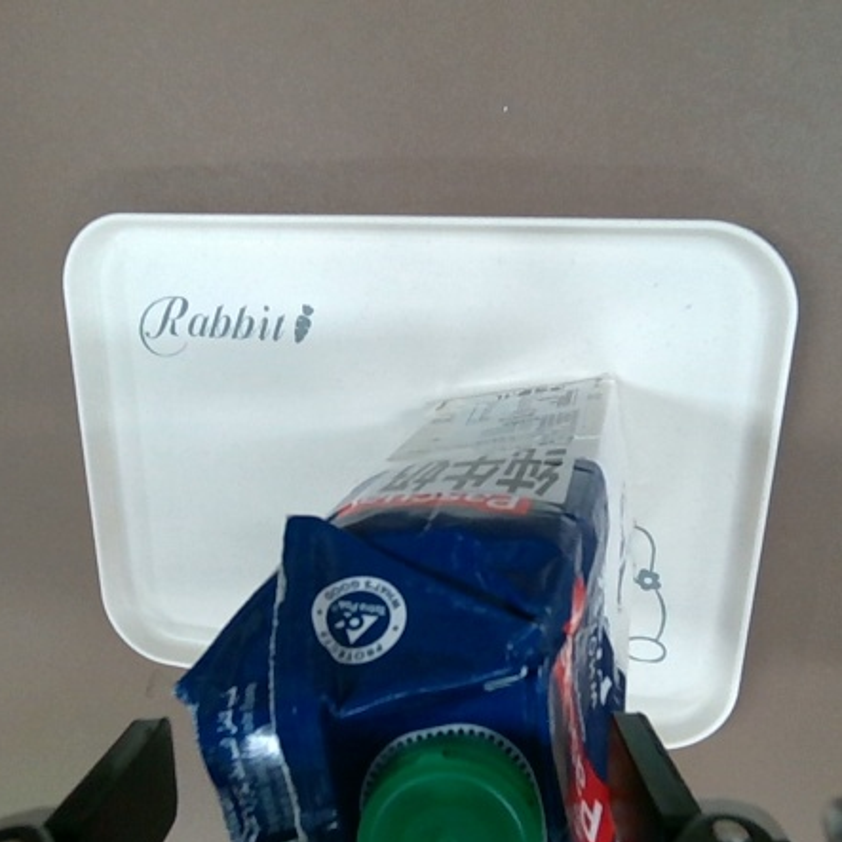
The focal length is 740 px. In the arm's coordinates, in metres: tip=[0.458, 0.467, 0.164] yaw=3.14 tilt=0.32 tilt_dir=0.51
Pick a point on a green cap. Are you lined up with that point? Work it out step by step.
Green cap: pixel (449, 829)
Going straight down, the gripper lands at: (391, 726)
Error right in the picture: about 0.024 m
Error up in the picture: about 0.010 m, after correcting for the viewing angle (in raw pixels, the point is below the landing spot)
Picture right, in the arm's axes = (cos(yaw), sin(yaw)) = (cos(3.14), sin(3.14)) = (-1.000, 0.002)
Picture up, in the arm's axes = (-sin(yaw), cos(yaw)) = (-0.002, -1.000)
Move = error right * picture right + error up * picture up = 0.024 * (-1.000, 0.002) + 0.010 * (-0.002, -1.000) = (-0.024, -0.010) m
New position = tip + move = (0.458, 0.467) + (-0.024, -0.010) = (0.434, 0.457) m
Distance to move = sqrt((-0.024)^2 + (-0.010)^2) = 0.026 m
Lined up (within 0.02 m)? 0.026 >= 0.02, so no
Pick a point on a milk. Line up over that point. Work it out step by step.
Milk: pixel (453, 573)
Going straight down, the gripper lands at: (391, 726)
Error right in the picture: about 0.017 m
Error up in the picture: about 0.042 m
Picture right, in the arm's axes = (cos(yaw), sin(yaw)) = (cos(3.14), sin(3.14)) = (-1.000, 0.002)
Picture up, in the arm's axes = (-sin(yaw), cos(yaw)) = (-0.002, -1.000)
Move = error right * picture right + error up * picture up = 0.017 * (-1.000, 0.002) + 0.042 * (-0.002, -1.000) = (-0.017, -0.042) m
New position = tip + move = (0.458, 0.467) + (-0.017, -0.042) = (0.441, 0.425) m
Distance to move = sqrt((-0.017)^2 + (-0.042)^2) = 0.045 m
Lined up already (within 0.02 m)? 0.045 >= 0.02, so no
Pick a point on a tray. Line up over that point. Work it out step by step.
Tray: pixel (210, 459)
Going straight down, the gripper lands at: (391, 726)
Error right in the picture: about -0.145 m
Error up in the picture: about 0.009 m
Picture right, in the arm's axes = (cos(yaw), sin(yaw)) = (cos(3.14), sin(3.14)) = (-1.000, 0.002)
Picture up, in the arm's axes = (-sin(yaw), cos(yaw)) = (-0.002, -1.000)
Move = error right * picture right + error up * picture up = -0.145 * (-1.000, 0.002) + 0.009 * (-0.002, -1.000) = (0.145, -0.009) m
New position = tip + move = (0.458, 0.467) + (0.145, -0.009) = (0.603, 0.458) m
Distance to move = sqrt(0.145^2 + (-0.009)^2) = 0.145 m
Lined up already (within 0.02 m)? 0.145 >= 0.02, so no
